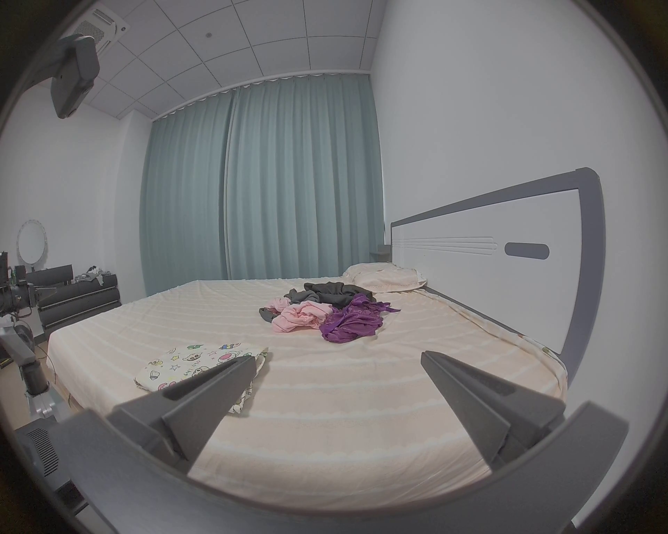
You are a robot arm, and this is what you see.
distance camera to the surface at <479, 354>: 374 millimeters.
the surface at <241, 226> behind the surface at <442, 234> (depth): 1017 millimeters.
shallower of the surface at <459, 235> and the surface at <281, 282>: The surface at <459, 235>.
